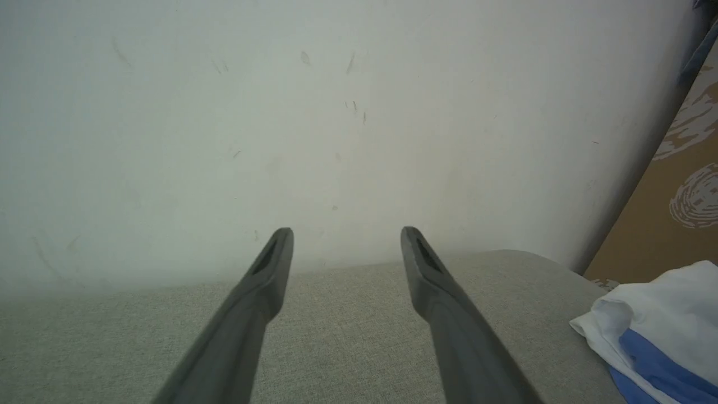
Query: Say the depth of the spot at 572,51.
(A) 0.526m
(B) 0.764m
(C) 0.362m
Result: A
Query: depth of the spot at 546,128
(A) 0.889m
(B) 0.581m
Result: B
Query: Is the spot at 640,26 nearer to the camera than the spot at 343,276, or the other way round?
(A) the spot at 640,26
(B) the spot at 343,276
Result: B
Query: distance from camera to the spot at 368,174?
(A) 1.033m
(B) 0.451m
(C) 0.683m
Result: B
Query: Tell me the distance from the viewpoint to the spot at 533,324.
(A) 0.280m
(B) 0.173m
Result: A
